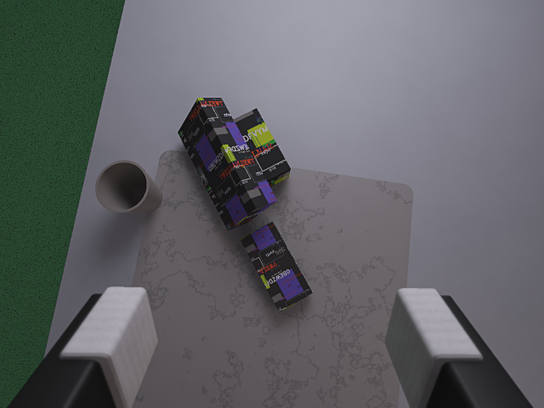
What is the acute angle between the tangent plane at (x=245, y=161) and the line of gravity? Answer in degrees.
50

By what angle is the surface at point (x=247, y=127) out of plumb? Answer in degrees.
90

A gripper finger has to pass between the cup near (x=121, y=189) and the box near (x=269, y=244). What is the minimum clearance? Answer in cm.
12.7

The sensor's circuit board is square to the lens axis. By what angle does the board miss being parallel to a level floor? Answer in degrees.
10

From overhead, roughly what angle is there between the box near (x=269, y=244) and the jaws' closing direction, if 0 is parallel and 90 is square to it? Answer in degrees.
61

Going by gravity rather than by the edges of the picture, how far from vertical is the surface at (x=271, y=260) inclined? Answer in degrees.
90

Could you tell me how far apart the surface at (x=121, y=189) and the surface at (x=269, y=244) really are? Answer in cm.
21.8

